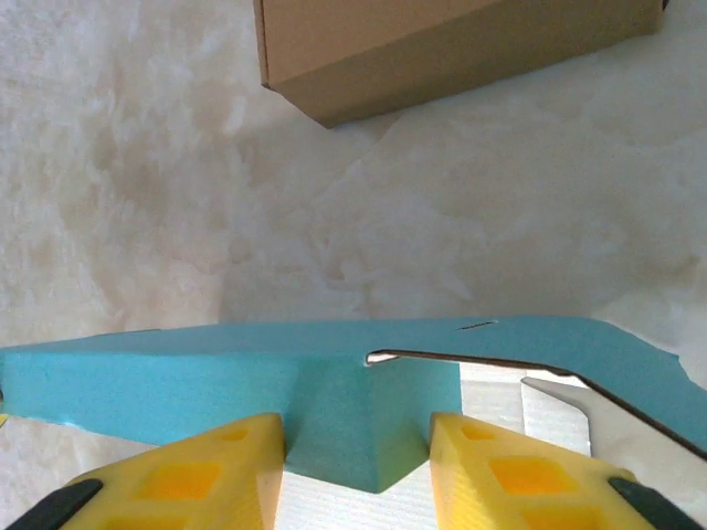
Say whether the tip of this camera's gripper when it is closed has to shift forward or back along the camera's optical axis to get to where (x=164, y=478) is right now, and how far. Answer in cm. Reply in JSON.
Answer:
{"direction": "back", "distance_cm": 2.4}

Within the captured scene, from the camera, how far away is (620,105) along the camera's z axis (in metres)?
0.17

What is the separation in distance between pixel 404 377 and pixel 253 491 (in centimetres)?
4.0

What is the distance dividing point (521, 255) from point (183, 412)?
145 millimetres

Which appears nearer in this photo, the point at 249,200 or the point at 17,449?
the point at 249,200

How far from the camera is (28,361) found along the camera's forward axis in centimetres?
16.6

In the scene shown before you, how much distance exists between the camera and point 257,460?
73 millimetres

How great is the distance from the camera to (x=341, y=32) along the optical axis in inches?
6.65

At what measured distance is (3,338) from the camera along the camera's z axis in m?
0.48

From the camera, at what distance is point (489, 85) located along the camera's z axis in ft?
0.63

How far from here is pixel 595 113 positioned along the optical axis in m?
0.17

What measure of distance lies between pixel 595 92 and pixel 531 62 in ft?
0.09

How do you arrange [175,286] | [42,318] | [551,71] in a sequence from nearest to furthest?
[551,71] → [175,286] → [42,318]

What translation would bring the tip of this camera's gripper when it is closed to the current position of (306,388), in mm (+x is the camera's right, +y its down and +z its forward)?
(-11, -9, 2)

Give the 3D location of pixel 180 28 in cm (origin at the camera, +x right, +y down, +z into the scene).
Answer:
(-12.0, -16.7, 29.7)

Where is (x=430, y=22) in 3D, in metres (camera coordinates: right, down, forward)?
(0.027, -0.086, 0.150)

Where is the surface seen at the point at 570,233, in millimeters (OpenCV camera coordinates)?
(89, -15, 177)

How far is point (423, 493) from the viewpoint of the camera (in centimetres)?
21.9

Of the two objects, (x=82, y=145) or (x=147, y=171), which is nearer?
(x=147, y=171)

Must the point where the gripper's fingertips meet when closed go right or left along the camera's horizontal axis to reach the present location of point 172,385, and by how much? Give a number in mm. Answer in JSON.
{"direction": "left", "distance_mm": 51}

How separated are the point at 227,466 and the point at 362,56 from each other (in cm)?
15.3

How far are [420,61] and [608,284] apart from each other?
11.6cm

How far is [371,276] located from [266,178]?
9.2 centimetres

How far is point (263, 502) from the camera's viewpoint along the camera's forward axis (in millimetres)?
76

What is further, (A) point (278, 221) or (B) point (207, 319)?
(B) point (207, 319)

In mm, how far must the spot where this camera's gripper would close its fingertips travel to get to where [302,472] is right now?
16

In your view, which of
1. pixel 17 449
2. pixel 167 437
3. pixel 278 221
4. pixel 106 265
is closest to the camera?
pixel 167 437
